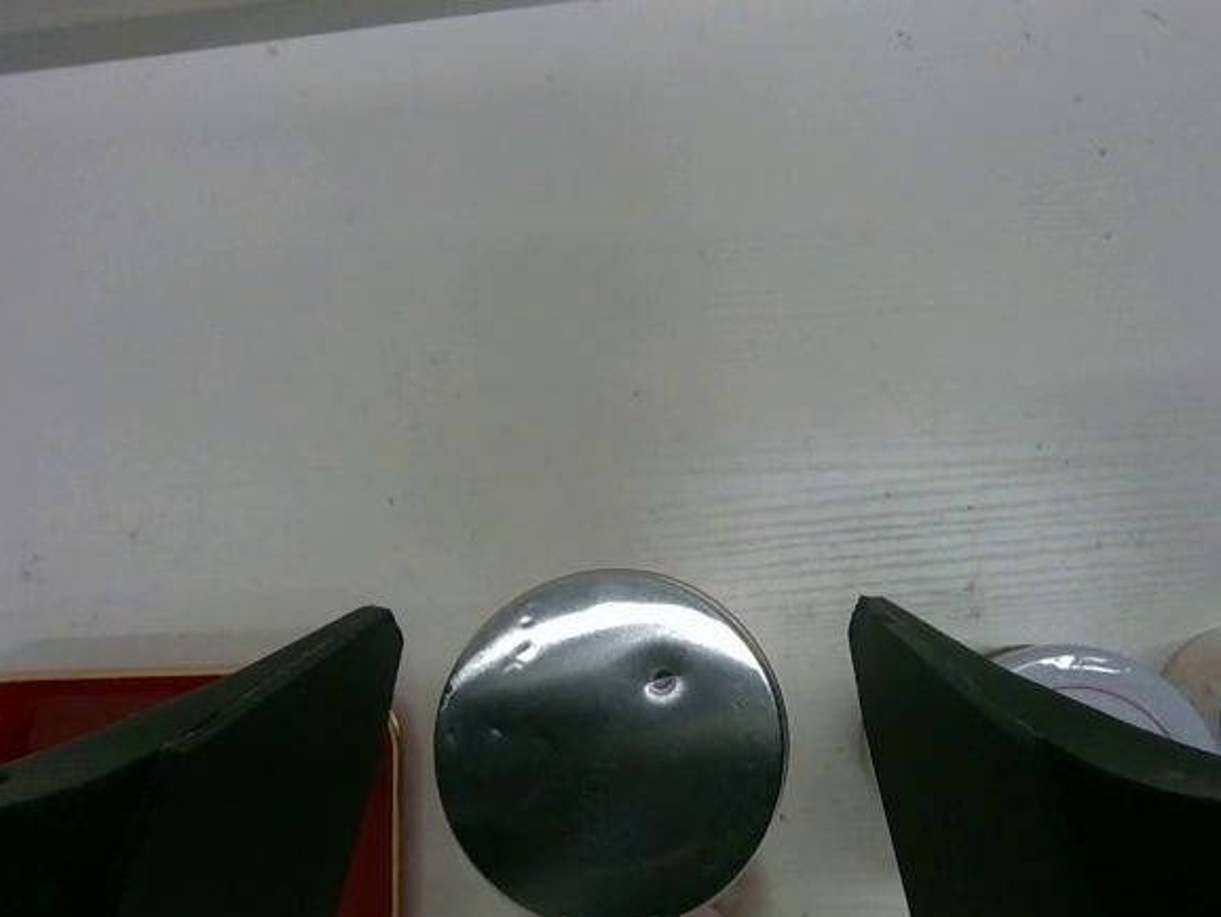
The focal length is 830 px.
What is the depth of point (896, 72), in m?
0.311
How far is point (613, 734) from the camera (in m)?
0.135
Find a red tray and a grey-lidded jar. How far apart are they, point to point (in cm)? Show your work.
Red tray: pixel (34, 713), depth ≈ 28.9 cm
Grey-lidded jar: pixel (611, 723), depth ≈ 13.6 cm
Gap across the image ≈ 21.3 cm
Depth gap = 28.9 − 13.6 = 15.3 cm
Total distance = √(gap across the image² + depth gap²) = √(21.3² + 15.3²) = 26.2 cm
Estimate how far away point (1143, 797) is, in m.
0.062
